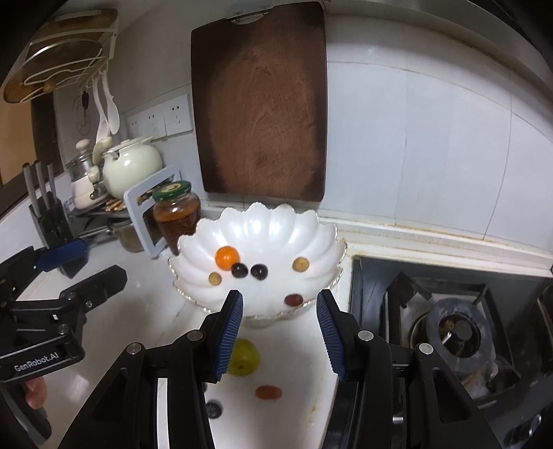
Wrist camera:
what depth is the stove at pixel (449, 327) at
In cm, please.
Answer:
That's 19.4 centimeters.
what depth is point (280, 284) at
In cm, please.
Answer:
That's 34.3 centimeters.
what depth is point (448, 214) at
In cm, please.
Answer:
That's 34.2 centimeters.
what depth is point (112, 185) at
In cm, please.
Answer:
That's 35.7 centimeters.
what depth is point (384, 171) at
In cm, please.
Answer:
That's 34.9 centimeters.
